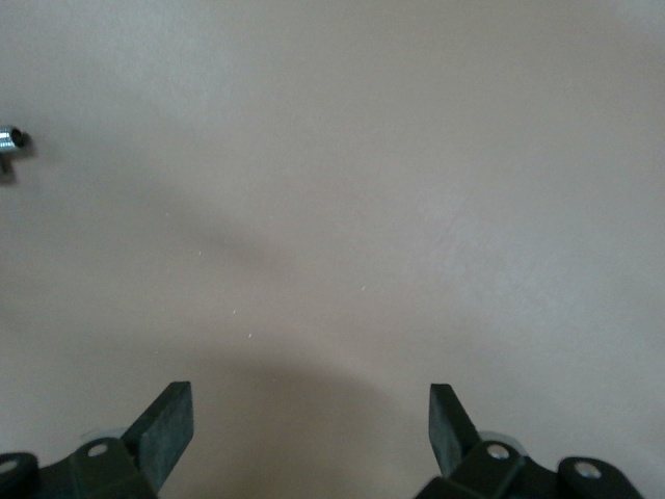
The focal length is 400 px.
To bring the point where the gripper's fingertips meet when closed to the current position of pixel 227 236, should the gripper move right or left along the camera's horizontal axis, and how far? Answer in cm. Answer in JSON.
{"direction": "left", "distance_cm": 8.4}

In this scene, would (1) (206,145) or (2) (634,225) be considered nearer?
(1) (206,145)

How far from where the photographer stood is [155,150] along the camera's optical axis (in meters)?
0.335

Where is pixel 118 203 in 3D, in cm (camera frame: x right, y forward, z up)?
(-18.4, 34.0, 4.3)

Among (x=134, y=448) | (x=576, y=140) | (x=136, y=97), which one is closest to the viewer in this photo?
(x=134, y=448)

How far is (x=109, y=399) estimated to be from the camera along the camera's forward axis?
1.193 feet

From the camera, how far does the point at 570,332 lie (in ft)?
1.246

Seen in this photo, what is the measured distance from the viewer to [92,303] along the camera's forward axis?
1.151ft

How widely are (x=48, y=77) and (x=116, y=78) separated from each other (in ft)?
0.177

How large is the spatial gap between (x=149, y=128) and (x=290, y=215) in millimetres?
137

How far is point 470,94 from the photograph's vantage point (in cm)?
34.3

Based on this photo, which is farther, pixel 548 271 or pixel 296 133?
pixel 548 271

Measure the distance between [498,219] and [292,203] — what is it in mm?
184

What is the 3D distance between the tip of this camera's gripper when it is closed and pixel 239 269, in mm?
209

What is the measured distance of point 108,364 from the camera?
0.359 metres

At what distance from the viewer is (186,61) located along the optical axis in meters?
0.327

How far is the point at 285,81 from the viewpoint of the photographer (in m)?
0.333

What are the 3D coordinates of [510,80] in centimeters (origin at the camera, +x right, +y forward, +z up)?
(15.0, 34.3, 14.9)

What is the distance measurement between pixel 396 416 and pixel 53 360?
316mm

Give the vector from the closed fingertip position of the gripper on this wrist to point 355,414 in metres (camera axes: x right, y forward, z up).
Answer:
(0.029, 0.215, -0.089)

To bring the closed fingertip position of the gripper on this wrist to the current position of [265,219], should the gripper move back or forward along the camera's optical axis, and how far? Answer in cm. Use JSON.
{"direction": "forward", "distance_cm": 18.4}

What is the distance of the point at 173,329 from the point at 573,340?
1.222 feet

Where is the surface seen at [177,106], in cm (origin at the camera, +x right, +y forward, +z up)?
(-13.1, 33.2, 12.2)

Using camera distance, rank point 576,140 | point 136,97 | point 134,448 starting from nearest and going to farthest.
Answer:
point 134,448 → point 136,97 → point 576,140

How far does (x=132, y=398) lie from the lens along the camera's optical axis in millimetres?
365

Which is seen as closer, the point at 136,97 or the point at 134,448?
the point at 134,448

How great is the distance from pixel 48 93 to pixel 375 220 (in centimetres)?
28.9
